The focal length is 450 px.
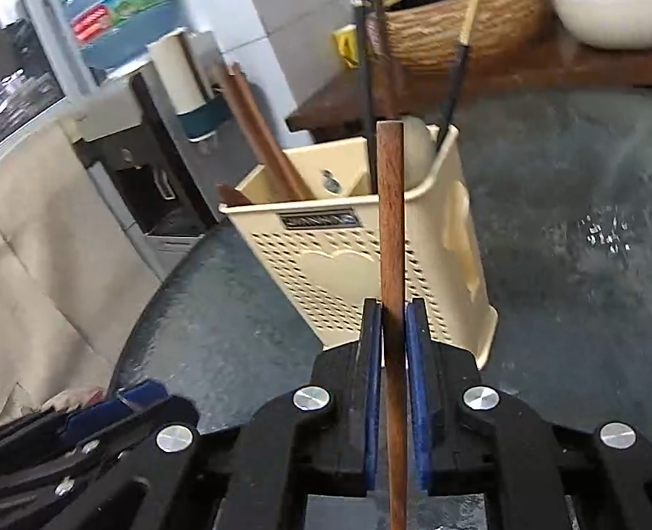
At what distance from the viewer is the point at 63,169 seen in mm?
1010

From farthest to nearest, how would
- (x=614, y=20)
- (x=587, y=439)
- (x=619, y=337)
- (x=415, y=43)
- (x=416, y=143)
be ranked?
(x=415, y=43) → (x=614, y=20) → (x=619, y=337) → (x=416, y=143) → (x=587, y=439)

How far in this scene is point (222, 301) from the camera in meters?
0.498

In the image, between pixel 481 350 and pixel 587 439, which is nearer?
pixel 587 439

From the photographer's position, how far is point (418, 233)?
0.715ft

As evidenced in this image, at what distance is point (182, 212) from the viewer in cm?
106.5

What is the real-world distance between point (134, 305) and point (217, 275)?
794 mm

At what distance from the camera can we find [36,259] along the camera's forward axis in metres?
0.964

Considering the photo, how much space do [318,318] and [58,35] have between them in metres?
1.169

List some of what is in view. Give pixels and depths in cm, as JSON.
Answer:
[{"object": "long reddish-brown wooden chopstick", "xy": [391, 251], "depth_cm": 12.0}]

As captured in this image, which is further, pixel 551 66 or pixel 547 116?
pixel 551 66

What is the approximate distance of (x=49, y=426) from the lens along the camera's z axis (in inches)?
6.68

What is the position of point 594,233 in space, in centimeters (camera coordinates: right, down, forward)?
(22.9, -2.1, 33.2)

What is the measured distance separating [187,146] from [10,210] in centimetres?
50.4

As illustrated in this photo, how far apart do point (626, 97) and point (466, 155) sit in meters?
0.247

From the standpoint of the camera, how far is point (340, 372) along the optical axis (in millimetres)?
88

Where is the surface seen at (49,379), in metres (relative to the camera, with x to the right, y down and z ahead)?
(-0.735, 0.327, 0.986)

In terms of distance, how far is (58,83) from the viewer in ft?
3.291
